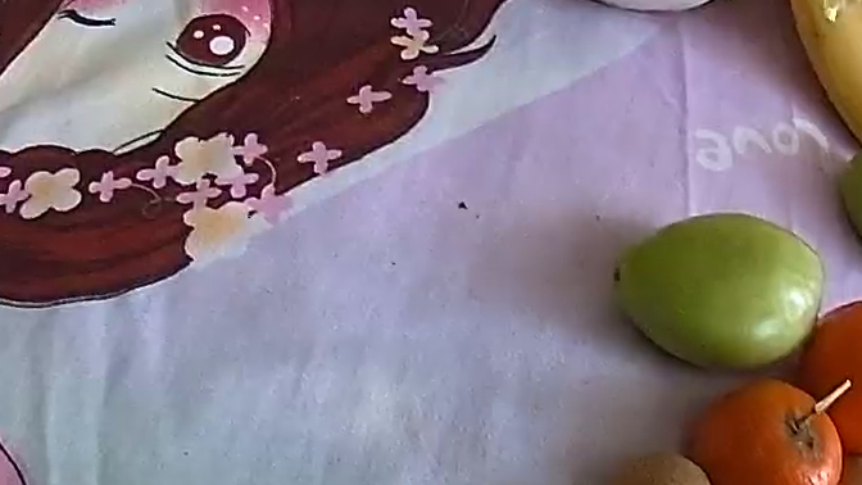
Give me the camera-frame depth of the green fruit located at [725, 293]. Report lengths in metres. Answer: around 0.174 metres
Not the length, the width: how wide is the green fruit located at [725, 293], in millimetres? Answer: around 37 millimetres
